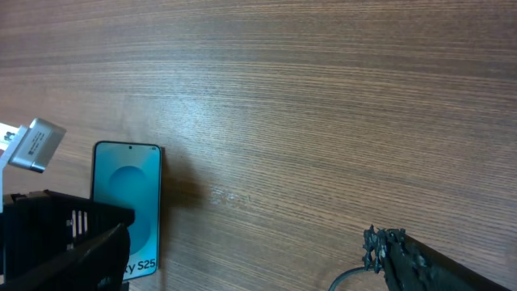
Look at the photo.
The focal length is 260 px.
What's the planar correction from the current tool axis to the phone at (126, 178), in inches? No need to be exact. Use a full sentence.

In the tool frame, pointing the fingers straight at the phone at (126, 178) calls for a shift of 5 in left and 3 in down.

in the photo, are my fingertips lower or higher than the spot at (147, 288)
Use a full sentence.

In the photo, the fingertips appear higher than the spot at (147, 288).

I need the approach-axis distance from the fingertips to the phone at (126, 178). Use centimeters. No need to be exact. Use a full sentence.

Ignoring sideways offset, the phone at (126, 178) is ahead of the fingertips along the tool axis by 16 cm.

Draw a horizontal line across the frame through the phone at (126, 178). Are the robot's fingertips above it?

No.

